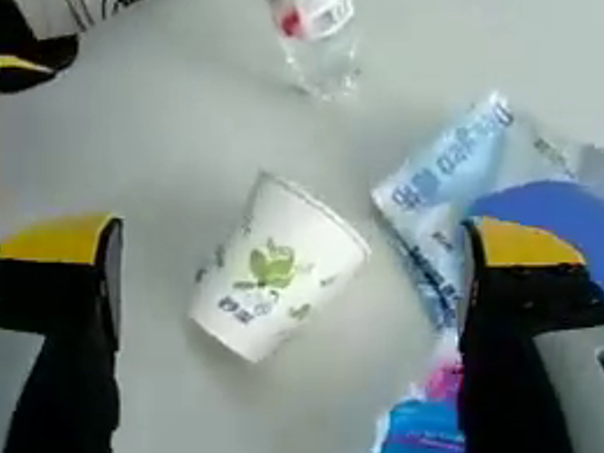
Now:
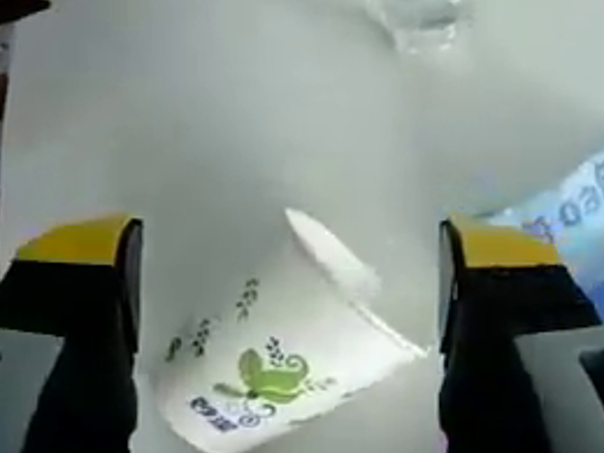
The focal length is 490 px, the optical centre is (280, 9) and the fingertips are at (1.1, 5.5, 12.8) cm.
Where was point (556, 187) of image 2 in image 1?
[430, 146]
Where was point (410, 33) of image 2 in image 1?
[320, 85]
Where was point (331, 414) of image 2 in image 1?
[316, 313]
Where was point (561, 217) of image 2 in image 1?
[439, 166]
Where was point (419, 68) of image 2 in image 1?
[329, 108]
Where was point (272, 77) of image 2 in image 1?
[222, 128]
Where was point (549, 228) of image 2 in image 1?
[433, 176]
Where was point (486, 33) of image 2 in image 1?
[371, 75]
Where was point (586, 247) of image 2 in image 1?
[463, 183]
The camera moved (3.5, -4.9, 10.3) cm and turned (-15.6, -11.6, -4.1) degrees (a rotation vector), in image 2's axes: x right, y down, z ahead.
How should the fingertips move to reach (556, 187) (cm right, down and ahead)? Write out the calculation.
Same point in image 1: (430, 146)
Lens distortion: too large to triangulate
Depth ≈ 15.0 cm
Right of the camera ≈ 10.1 cm
Down from the camera ≈ 6.5 cm
From the fingertips = (right, down, depth) - fingertips = (10.1, 6.5, 15.0) - (1.1, 5.5, 12.8) = (9.0, 1.0, 2.2) cm
Is that point where the fingertips would close? no
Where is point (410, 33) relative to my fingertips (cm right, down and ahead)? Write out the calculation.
Same point in image 1: (320, 85)
Lens distortion: small
With the camera's turn undone = (320, 85) rotated by (15.6, 11.6, 4.1) degrees = (422, -43)
Parallax in y = -43 - 33 = -76 px
Pixels from centre = -43 - 9 = -52 px
Depth = (focal length · move down - pixels from centre · move ahead) / parallax = (490 · (-4.9) - (-52) · 10.3) / (-76) = (-2401 - (-535.6)) / (-76) = -1865.4 / (-76) = 24.5 cm
Right of the camera = (x - centre x) · depth / focal length = (410 - 280) · 24.5 / 490 = 6.5 cm
Down from the camera = (y - centre y) · depth / focal length = (33 - 9) · 24.5 / 490 = 1.2 cm
From the fingertips = (right, down, depth) - fingertips = (6.5, 1.2, 24.5) - (1.1, 5.5, 12.8) = (5.4, -4.3, 11.7) cm
Is that point where the fingertips would close? no
